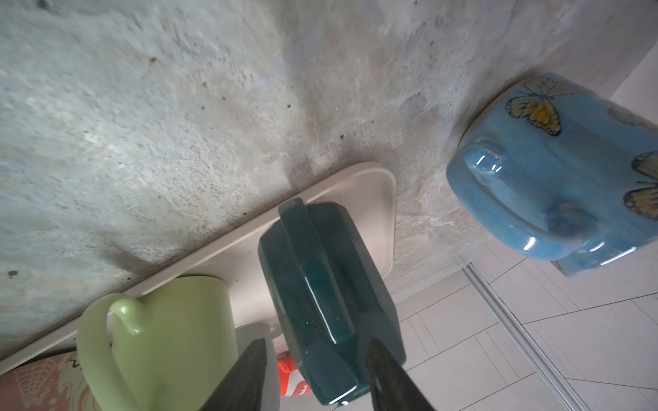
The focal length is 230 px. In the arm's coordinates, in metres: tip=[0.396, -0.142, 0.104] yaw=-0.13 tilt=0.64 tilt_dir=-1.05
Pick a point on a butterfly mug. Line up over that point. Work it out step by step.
Butterfly mug: pixel (551, 173)
Where the gripper would land: (254, 186)
Error right in the picture ≈ 0.166 m
Error up in the picture ≈ 0.009 m
Picture right, in the arm's axes = (cos(yaw), sin(yaw)) = (cos(-0.13), sin(-0.13)) = (0.992, -0.130)
Picture up, in the arm's axes = (-sin(yaw), cos(yaw)) = (0.130, 0.992)
Move = error right × picture right + error up × picture up = 0.166 × (0.992, -0.130) + 0.009 × (0.130, 0.992) = (0.166, -0.013) m
Target = tip + move = (0.396, -0.142) + (0.166, -0.013) = (0.562, -0.155) m
Distance to move = √(0.166² + (-0.013)²) = 0.167 m
Already lined up (within 0.02 m)? 0.167 ≥ 0.02, so no
